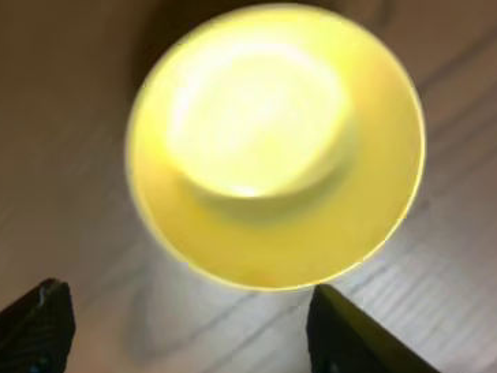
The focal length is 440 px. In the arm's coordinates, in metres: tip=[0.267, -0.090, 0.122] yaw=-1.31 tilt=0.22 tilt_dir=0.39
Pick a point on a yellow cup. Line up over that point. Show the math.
Yellow cup: at (275, 149)
Spot straight below the gripper: (193, 172)
Offset right in the image ~ 0.041 m
Offset up in the image ~ 0.011 m
Image right, in the arm's axes = (cos(yaw), sin(yaw)) = (cos(-1.31), sin(-1.31)) = (0.258, -0.966)
Image up, in the arm's axes = (-sin(yaw), cos(yaw)) = (0.966, 0.258)
Move = offset right * image right + offset up * image up = 0.041 * (0.258, -0.966) + 0.011 * (0.966, 0.258) = (0.021, -0.037) m
Goal = tip + move = (0.267, -0.090) + (0.021, -0.037) = (0.288, -0.127) m
Distance to move = sqrt(0.021**2 + (-0.037)**2) = 0.043 m
Lined up before moving (within 0.02 m)? 0.043 >= 0.02, so no
